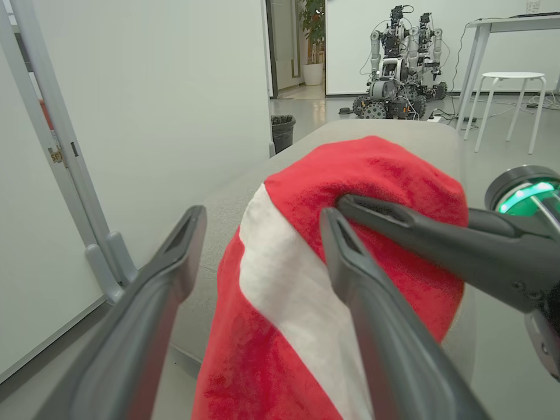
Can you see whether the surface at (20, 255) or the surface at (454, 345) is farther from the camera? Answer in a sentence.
Measured from the camera, the farther of the surface at (20, 255) and the surface at (454, 345) is the surface at (20, 255).
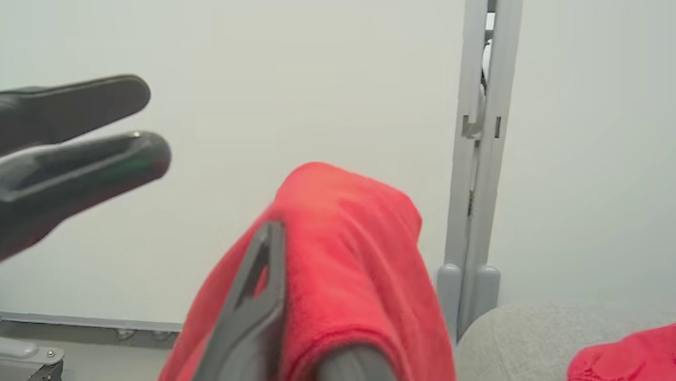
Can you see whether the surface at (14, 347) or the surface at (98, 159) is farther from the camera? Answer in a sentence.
Measured from the camera, the farther of the surface at (14, 347) and the surface at (98, 159) is the surface at (14, 347).
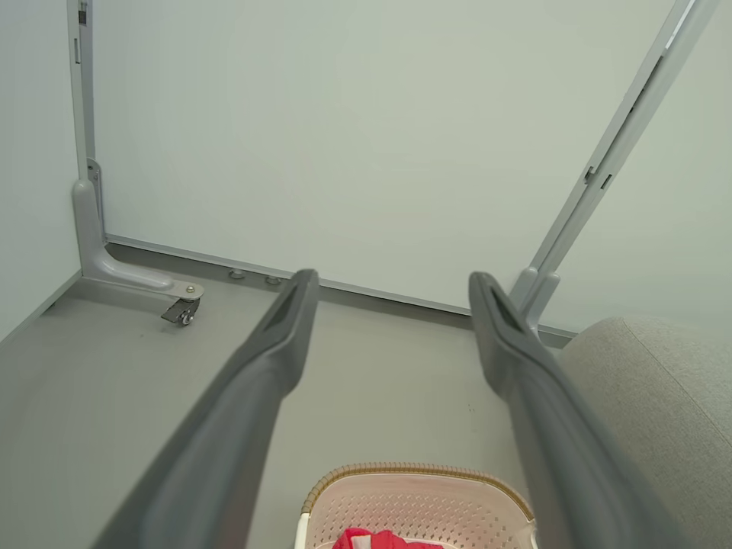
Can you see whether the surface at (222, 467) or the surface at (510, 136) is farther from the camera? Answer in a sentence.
Measured from the camera, the farther of the surface at (222, 467) and the surface at (510, 136) is the surface at (510, 136).
